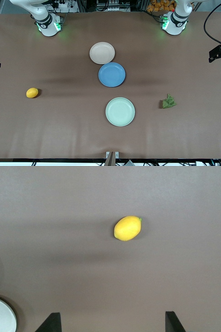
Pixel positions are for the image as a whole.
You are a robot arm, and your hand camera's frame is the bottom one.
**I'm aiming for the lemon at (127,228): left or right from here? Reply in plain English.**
With the gripper as reference, the lemon at (127,228) sits to the right.

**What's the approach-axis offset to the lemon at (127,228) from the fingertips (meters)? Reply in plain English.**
Counting only the direction the gripper points, the lemon at (127,228) is ahead of the jaw tips by 0.343 m.

